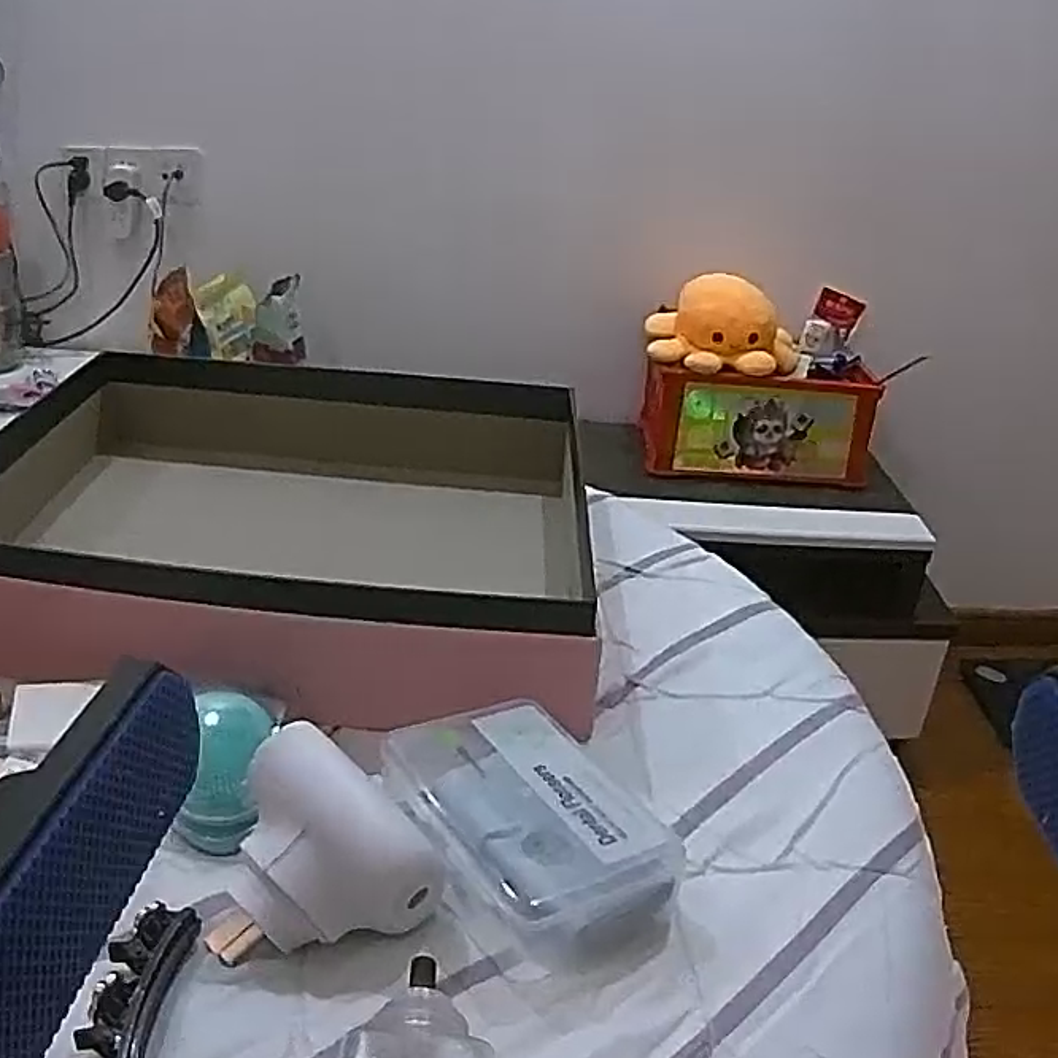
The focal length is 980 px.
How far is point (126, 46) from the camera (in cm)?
134.5
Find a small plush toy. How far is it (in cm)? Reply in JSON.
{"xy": [718, 329], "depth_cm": 133.1}
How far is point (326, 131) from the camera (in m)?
1.412
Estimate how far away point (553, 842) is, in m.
0.252
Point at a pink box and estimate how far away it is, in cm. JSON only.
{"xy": [375, 552], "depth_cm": 45.3}
